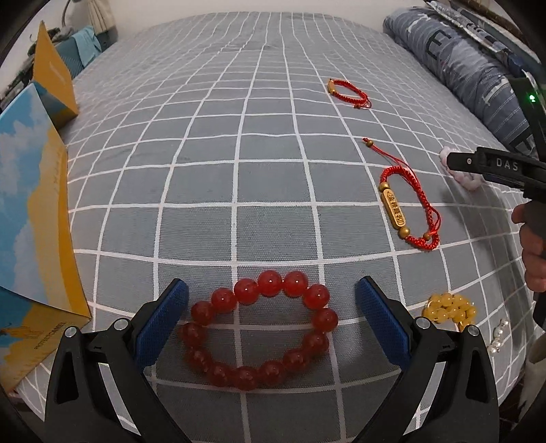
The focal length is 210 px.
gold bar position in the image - (392, 208)
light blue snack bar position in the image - Not in view.
